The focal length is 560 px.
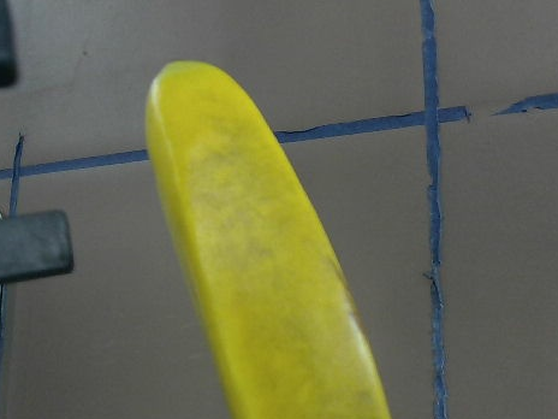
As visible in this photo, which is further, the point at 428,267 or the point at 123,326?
the point at 123,326

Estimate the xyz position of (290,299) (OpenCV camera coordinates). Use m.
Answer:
(0.003, 0.021, 0.128)

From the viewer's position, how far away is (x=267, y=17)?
46.2 centimetres

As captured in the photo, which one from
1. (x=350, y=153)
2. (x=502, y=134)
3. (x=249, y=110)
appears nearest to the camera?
(x=249, y=110)

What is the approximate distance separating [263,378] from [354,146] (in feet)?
1.000

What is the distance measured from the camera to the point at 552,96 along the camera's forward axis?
0.360m

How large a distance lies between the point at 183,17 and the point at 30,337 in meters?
0.320

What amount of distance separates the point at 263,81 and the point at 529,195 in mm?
219

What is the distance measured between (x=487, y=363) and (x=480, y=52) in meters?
0.207

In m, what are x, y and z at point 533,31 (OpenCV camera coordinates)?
(0.169, -0.118, 0.373)

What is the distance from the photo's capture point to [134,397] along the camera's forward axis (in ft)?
1.464

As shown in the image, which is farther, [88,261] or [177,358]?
[88,261]

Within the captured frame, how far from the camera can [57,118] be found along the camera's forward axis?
1.774 ft

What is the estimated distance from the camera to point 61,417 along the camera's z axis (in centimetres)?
47.2

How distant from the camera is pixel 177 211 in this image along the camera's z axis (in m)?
0.138

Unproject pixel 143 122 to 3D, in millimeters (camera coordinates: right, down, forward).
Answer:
(-120, -77, 496)

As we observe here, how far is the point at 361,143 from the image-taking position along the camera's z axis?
1.336ft

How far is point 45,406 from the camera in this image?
0.481m

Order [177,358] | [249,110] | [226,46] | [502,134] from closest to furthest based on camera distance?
[249,110]
[502,134]
[177,358]
[226,46]

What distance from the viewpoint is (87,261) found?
0.492 m

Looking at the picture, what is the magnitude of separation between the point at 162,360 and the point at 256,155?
0.337 metres

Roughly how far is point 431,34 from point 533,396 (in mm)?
252

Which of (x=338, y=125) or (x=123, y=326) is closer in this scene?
(x=338, y=125)
